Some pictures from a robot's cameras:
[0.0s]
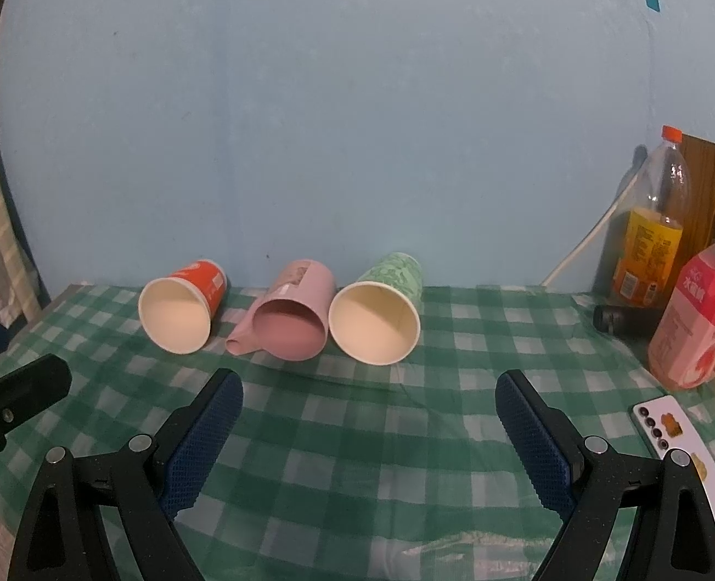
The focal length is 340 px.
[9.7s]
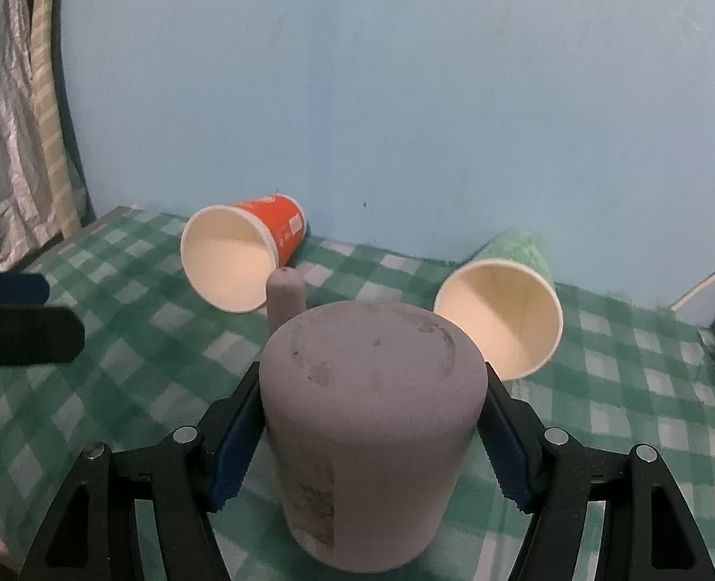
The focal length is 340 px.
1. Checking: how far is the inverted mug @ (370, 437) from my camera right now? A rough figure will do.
The depth is 0.07 metres.
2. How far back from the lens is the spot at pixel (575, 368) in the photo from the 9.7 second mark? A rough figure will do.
Close to 0.23 metres.
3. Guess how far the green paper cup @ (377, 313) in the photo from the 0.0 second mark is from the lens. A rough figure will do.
Looks like 0.36 metres.
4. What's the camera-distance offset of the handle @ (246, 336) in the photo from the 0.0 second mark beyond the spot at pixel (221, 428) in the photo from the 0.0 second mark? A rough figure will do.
Around 0.23 metres, I think.
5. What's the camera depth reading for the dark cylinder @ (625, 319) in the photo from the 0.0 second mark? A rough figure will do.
0.33 metres.
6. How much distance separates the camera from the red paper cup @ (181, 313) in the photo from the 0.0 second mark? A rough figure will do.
The camera is 0.38 metres from the red paper cup @ (181, 313) in the photo from the 0.0 second mark.
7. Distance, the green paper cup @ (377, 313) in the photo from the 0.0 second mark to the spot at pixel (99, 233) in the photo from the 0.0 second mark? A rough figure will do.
Close to 0.46 metres.
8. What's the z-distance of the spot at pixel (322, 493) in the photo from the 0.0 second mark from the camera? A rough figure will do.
The camera is 0.21 metres from the spot at pixel (322, 493) in the photo from the 0.0 second mark.
